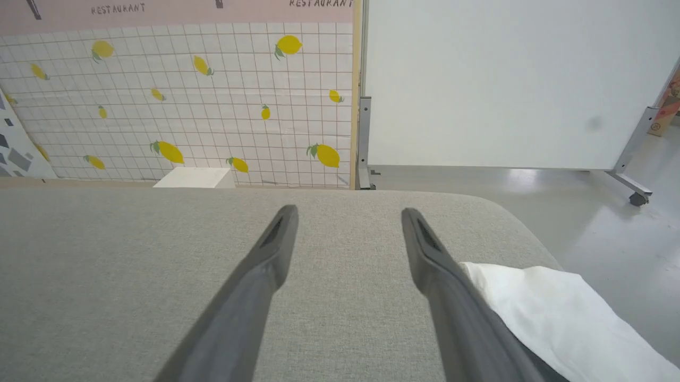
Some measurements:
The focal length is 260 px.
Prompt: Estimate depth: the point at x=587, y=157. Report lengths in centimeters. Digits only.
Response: 108.3

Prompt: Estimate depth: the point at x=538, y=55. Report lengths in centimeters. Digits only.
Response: 89.0

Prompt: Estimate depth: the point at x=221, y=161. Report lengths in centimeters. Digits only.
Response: 99.6

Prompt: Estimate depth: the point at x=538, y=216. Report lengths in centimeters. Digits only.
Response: 98.8

